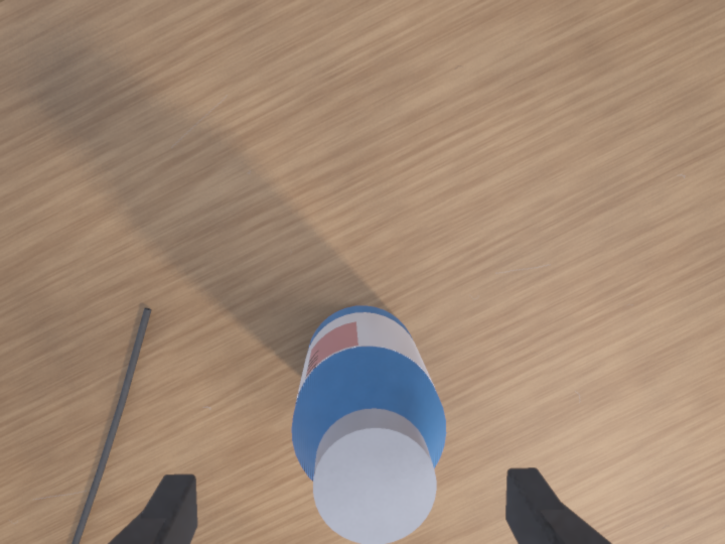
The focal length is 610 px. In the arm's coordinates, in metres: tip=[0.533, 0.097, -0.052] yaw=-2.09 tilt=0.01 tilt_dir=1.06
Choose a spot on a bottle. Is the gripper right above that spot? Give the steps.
Bottle: pixel (369, 426)
Going straight down, the gripper lands at: (351, 443)
Offset right in the picture ≈ 0.004 m
Offset up in the picture ≈ 0.003 m
Picture right, in the arm's axes = (cos(yaw), sin(yaw)) = (cos(-2.09), sin(-2.09)) = (-0.496, -0.868)
Picture up, in the arm's axes = (-sin(yaw), cos(yaw)) = (0.868, -0.496)
Move = offset right × picture right + offset up × picture up = 0.004 × (-0.496, -0.868) + 0.003 × (0.868, -0.496) = (0.001, -0.005) m
Goal = tip + move = (0.533, 0.097) + (0.001, -0.005) = (0.534, 0.092) m
Length of the move = √(0.001² + (-0.005)²) = 0.005 m
Lined up (within 0.02 m)? 0.005 < 0.02, so yes
